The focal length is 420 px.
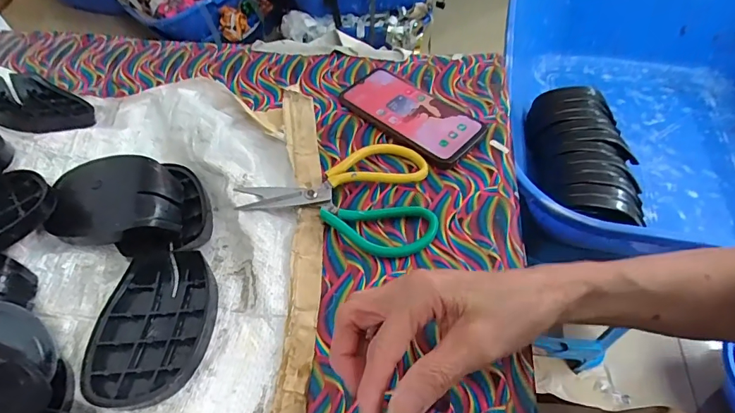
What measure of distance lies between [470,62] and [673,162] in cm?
45.7

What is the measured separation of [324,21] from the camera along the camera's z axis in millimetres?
1529

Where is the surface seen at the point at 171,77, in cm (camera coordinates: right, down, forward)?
(-25.5, -16.8, 54.0)

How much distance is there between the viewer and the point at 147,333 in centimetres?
33.6

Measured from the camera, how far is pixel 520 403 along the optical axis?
30.4cm

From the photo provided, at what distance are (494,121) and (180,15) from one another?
150.0cm

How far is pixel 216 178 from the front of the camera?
16.44 inches

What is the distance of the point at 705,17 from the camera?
0.846m

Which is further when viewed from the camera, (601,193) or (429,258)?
(601,193)

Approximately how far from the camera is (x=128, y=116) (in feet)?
1.518

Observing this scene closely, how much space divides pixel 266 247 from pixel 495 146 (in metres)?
0.260

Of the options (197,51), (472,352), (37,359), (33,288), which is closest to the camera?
(472,352)

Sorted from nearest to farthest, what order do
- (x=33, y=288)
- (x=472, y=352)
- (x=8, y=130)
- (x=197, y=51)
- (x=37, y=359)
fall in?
(x=472, y=352), (x=37, y=359), (x=33, y=288), (x=8, y=130), (x=197, y=51)

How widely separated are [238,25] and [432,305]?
5.374 ft

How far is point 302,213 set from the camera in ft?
1.296

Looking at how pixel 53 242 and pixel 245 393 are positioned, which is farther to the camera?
pixel 53 242

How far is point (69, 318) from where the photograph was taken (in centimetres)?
34.9

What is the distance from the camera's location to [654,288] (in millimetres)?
288

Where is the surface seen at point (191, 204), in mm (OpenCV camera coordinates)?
(-170, -2, 402)

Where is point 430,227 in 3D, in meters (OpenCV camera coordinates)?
(0.059, 0.020, 0.389)

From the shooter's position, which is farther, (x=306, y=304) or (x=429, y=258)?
(x=429, y=258)

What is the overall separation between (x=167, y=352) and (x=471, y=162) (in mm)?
332

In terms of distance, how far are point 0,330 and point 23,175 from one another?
0.141 metres
